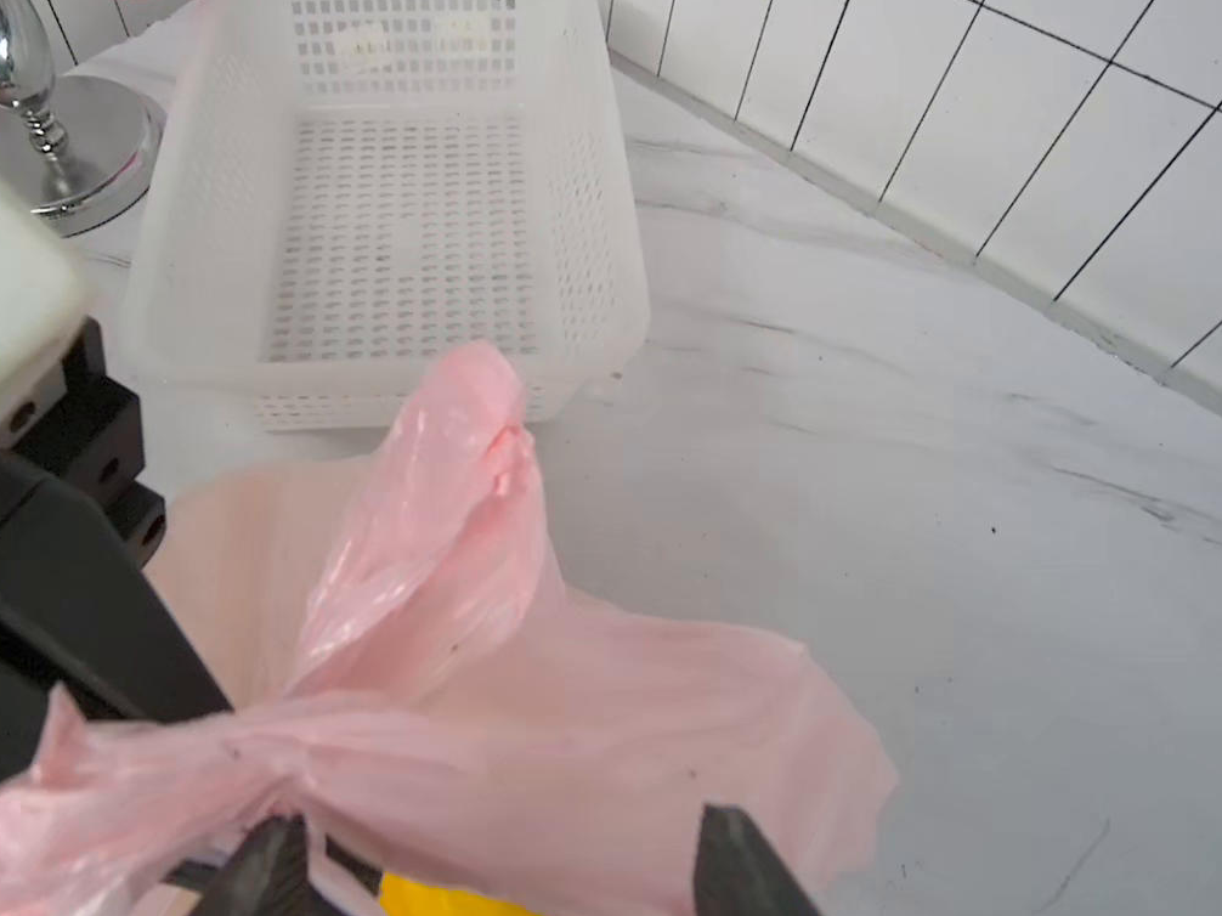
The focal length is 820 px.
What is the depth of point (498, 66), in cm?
63.8
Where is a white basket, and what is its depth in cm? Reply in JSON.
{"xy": [392, 185], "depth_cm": 61.1}
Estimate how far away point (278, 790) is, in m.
0.119
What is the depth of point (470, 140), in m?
0.640
